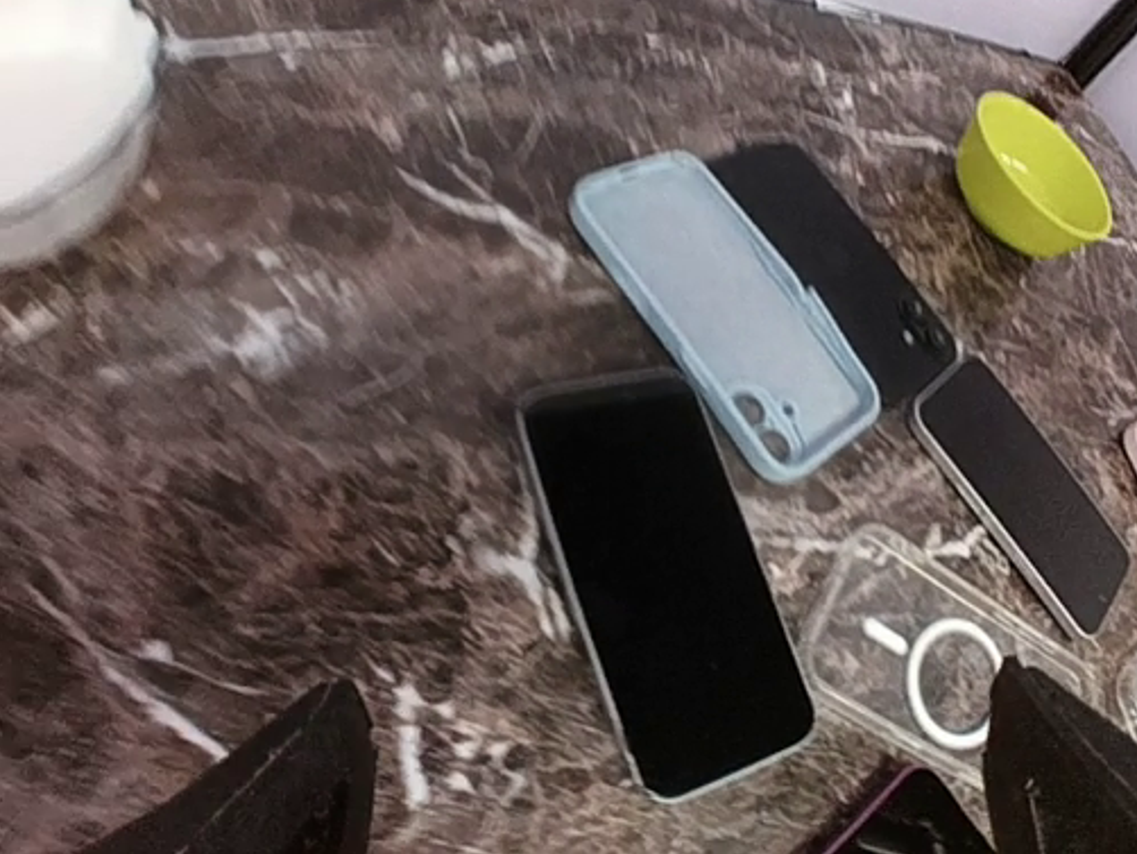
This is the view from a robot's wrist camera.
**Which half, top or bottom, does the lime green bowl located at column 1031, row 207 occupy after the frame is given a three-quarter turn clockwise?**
top

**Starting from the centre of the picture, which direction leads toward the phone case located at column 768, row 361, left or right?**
right

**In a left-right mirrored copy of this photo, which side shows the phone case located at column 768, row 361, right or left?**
left

